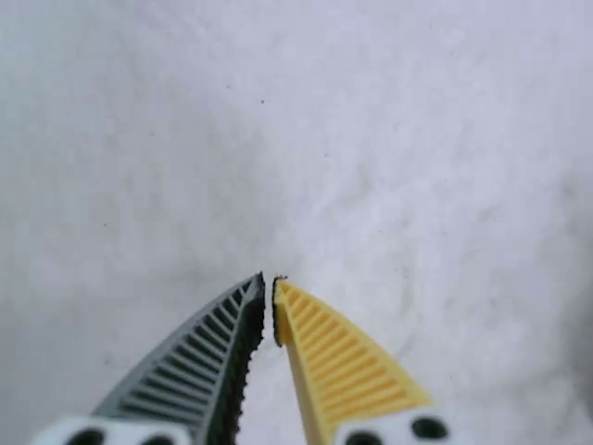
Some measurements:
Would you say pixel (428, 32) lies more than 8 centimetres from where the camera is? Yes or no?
Yes.
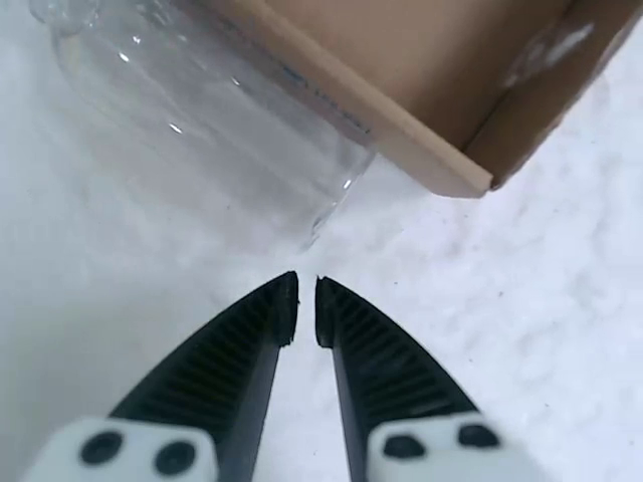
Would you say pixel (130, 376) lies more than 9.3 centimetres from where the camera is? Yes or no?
Yes.
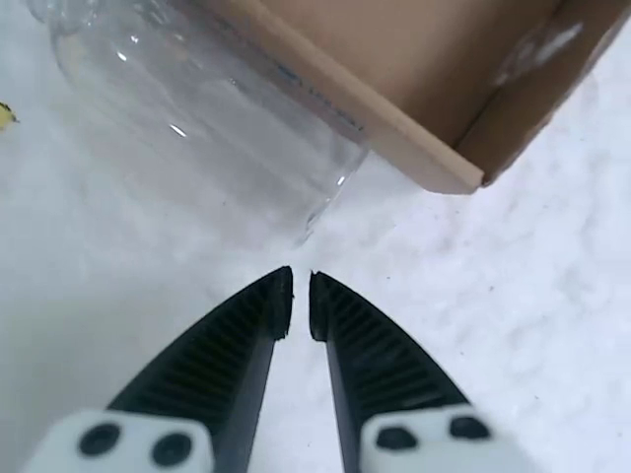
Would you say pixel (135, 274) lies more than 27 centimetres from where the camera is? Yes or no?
No.
